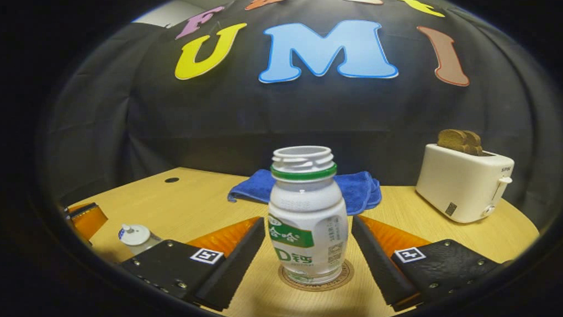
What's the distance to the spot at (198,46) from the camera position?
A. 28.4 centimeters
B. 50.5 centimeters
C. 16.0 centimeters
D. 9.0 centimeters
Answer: B.
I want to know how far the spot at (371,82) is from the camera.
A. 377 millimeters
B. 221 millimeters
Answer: A.
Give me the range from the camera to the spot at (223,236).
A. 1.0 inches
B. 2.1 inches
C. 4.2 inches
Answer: C.
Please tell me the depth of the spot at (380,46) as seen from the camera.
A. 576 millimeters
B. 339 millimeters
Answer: B.
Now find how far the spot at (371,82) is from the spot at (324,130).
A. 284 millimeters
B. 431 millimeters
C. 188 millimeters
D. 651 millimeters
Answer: C.
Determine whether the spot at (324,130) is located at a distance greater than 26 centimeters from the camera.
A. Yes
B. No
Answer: A.
